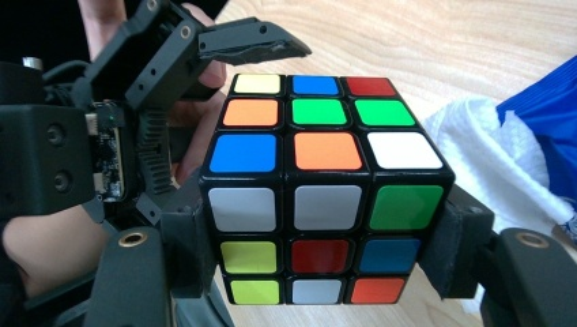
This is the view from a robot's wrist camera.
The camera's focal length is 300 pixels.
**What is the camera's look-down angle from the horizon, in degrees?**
47 degrees

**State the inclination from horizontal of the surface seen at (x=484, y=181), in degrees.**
27 degrees

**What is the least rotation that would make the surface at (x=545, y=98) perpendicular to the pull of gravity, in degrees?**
29 degrees

